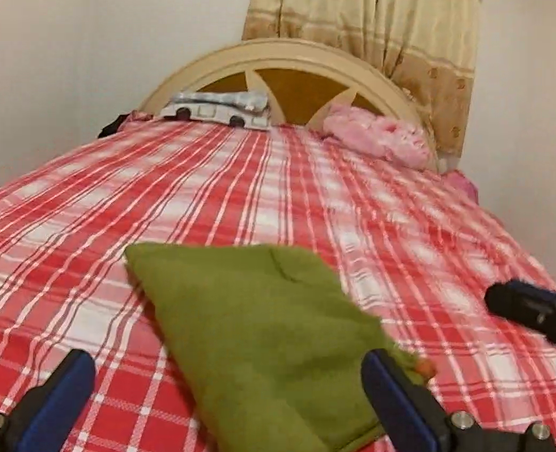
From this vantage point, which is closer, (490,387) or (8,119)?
(490,387)

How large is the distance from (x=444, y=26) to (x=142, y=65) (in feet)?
6.004

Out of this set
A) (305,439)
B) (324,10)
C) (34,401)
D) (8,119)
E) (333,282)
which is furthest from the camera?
(324,10)

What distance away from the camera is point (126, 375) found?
219 mm

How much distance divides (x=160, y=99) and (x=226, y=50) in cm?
46.9

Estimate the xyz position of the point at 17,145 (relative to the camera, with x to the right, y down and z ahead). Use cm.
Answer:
(-125.5, -44.8, 119.9)

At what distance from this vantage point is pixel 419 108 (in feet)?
5.688

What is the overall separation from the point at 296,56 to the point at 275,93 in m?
0.240

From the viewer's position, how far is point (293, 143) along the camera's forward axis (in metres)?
1.274

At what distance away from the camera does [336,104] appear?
1704 mm

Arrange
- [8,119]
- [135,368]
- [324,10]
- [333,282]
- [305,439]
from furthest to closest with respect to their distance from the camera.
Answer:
[324,10]
[8,119]
[333,282]
[135,368]
[305,439]

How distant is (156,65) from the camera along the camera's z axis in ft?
5.411

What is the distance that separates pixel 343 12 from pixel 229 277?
71.41 inches

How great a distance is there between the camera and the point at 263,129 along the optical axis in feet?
4.856

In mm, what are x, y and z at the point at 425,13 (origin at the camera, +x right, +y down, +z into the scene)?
(929, -1275, 1505)

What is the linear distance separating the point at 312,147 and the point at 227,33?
93.0 centimetres

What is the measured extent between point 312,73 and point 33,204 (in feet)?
5.136

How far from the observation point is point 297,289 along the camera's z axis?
0.315 m

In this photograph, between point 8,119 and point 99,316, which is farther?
point 8,119

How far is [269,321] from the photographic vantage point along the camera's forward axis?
25.9 cm

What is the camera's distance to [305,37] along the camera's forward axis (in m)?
1.599

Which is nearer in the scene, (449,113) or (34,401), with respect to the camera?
(34,401)

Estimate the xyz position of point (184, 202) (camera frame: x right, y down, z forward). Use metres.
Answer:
(-0.161, -0.042, 0.548)
